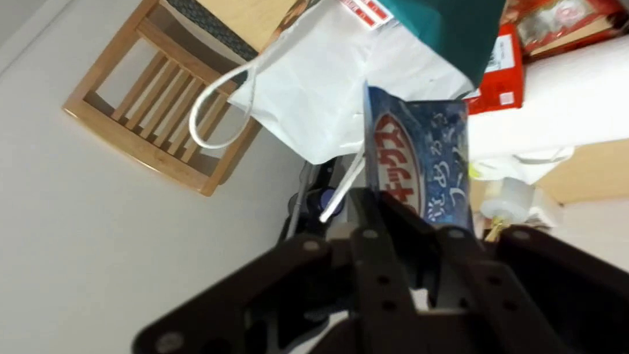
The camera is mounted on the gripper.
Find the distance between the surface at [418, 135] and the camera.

Around 19.4 cm.

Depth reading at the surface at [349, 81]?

The depth is 51.8 cm.

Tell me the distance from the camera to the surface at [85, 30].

The depth is 128.0 cm.

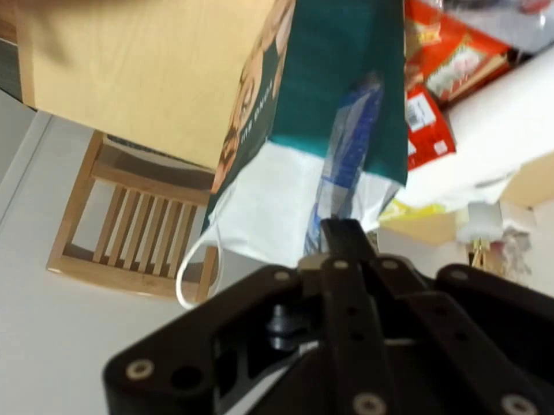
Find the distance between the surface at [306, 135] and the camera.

Around 29.2 cm.

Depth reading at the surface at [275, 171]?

The depth is 52.7 cm.

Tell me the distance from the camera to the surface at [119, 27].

The depth is 53.7 cm.

